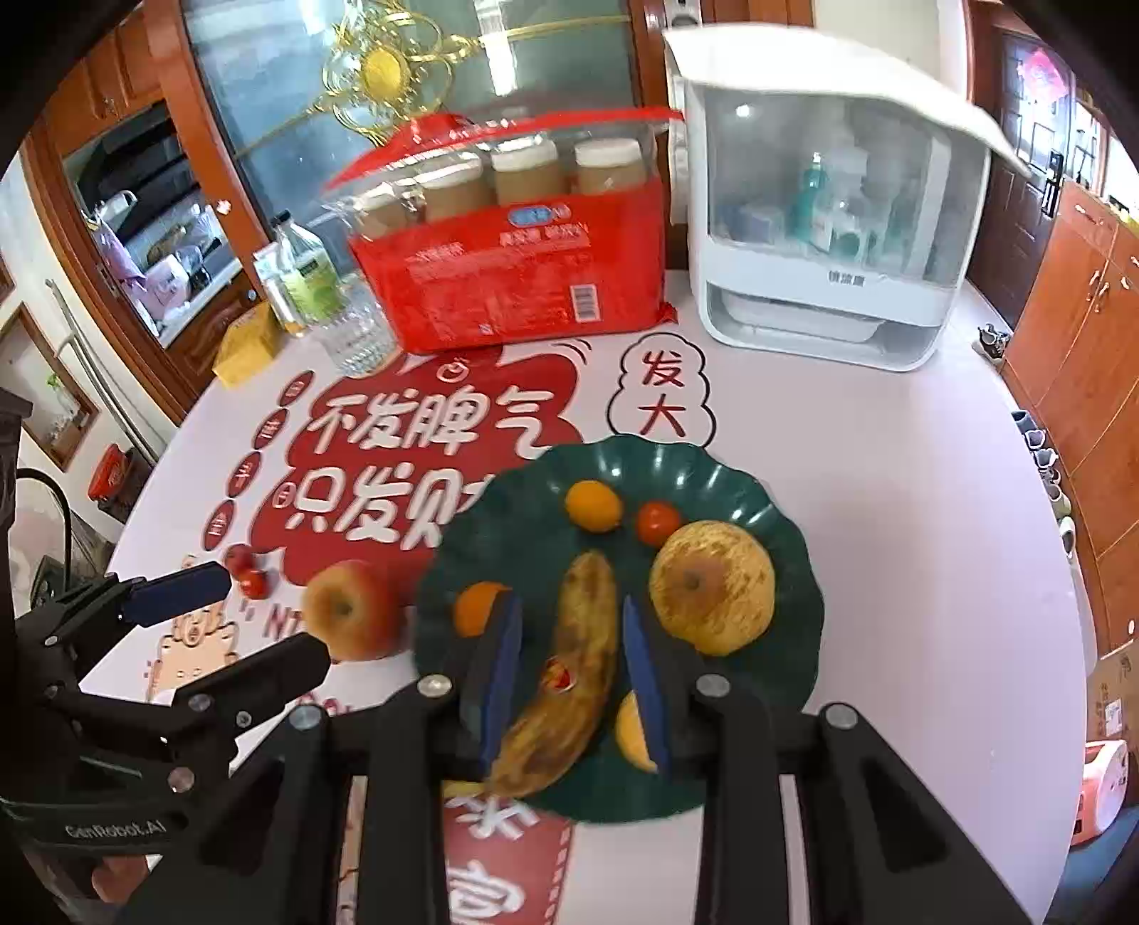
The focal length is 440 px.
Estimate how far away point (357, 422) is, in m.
0.402
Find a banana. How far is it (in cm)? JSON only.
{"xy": [555, 727], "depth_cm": 18.6}
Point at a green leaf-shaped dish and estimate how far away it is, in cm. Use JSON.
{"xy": [516, 538], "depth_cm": 28.4}
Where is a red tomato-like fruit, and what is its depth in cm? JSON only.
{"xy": [239, 560], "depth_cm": 29.6}
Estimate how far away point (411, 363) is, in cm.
44.1
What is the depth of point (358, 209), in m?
0.295
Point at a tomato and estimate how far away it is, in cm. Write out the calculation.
Position in the image: (658, 518)
Edge pixels: (639, 538), (670, 506)
Size in pixels = sqrt((670 - 639)^2 + (538 - 506)^2) = 45 px
Real size: about 2.8 cm
Distance = focal length * real size / size in pixels = 440 * 2.8 / 45 = 27.4 cm
